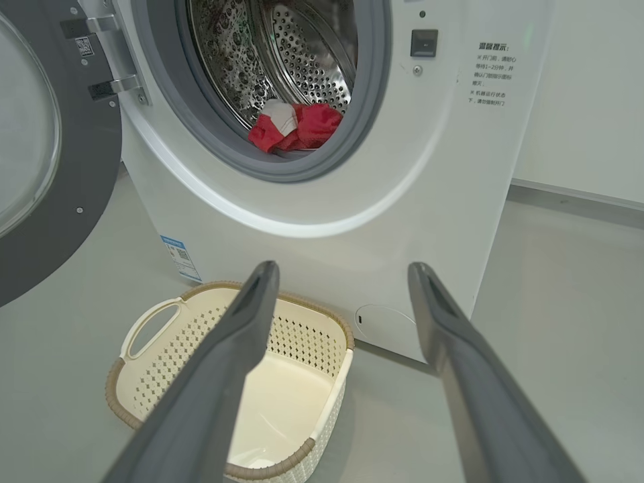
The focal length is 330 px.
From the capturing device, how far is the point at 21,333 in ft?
2.128

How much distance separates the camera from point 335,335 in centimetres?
46.0

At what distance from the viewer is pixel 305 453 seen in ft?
1.019

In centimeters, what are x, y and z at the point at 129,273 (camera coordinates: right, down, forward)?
(-44.4, 7.4, 76.2)

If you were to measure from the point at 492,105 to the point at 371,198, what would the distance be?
0.527ft

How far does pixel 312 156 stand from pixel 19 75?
328 millimetres

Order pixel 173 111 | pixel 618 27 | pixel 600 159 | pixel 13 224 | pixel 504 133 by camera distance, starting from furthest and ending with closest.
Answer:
pixel 600 159
pixel 618 27
pixel 173 111
pixel 13 224
pixel 504 133

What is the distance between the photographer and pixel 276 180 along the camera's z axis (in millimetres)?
440

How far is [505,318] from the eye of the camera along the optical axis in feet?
1.950

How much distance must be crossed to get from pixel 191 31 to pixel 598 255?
0.895 metres

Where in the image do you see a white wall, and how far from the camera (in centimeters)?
(638,101), 62.5 centimeters

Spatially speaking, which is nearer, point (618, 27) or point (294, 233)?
point (294, 233)

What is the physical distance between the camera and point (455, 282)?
38.4cm

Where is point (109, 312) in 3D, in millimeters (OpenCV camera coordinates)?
(-435, 146, 676)

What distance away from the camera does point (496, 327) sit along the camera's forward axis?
0.581m

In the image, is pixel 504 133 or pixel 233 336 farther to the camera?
pixel 504 133

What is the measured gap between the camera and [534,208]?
848 mm

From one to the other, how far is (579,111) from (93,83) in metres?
0.899
